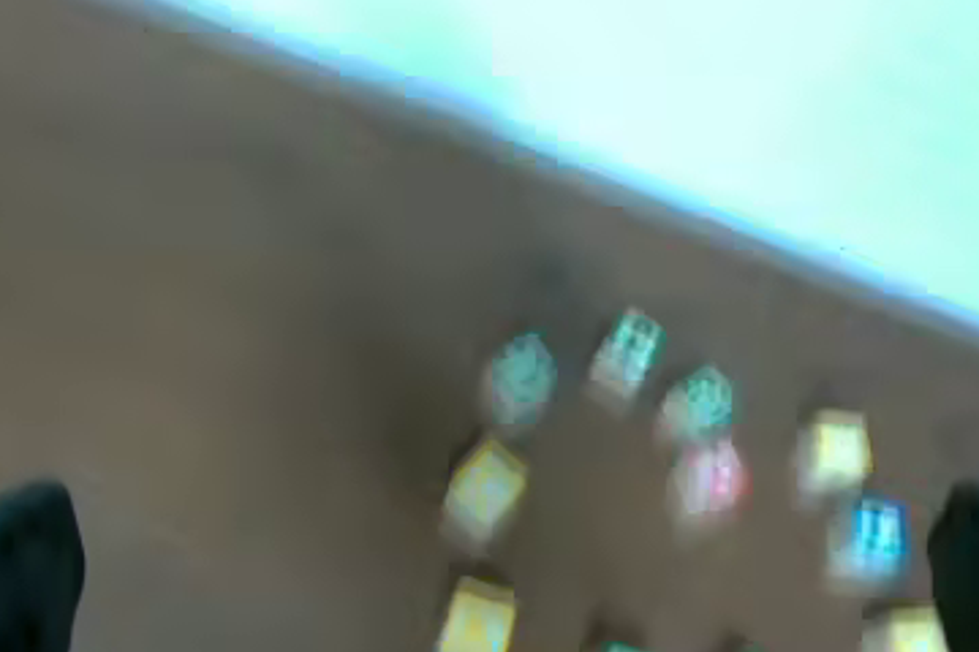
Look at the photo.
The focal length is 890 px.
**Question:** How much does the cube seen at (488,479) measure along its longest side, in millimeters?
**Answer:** 56 millimeters

